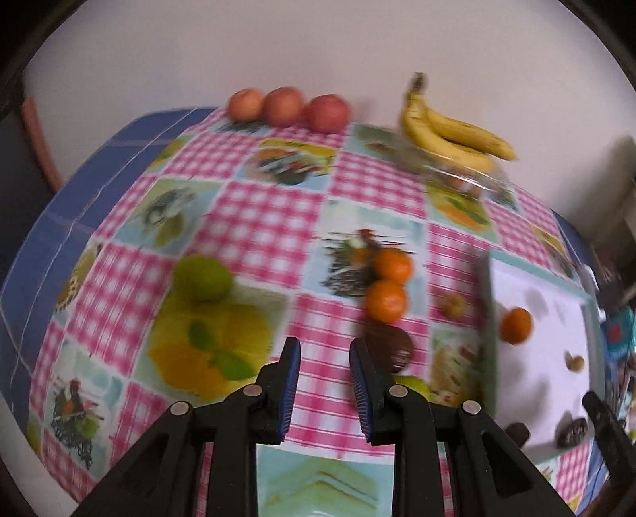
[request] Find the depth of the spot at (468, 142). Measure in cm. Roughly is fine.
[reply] Its depth is about 28cm.
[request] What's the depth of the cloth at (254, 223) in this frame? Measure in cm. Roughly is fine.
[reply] Close to 25cm.
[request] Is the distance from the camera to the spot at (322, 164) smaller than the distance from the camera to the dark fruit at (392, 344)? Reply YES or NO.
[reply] NO
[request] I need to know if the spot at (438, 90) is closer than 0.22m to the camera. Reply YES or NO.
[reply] NO
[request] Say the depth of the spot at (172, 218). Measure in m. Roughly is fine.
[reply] Around 0.24m.
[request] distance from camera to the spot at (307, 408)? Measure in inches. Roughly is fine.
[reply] Looks like 7in.
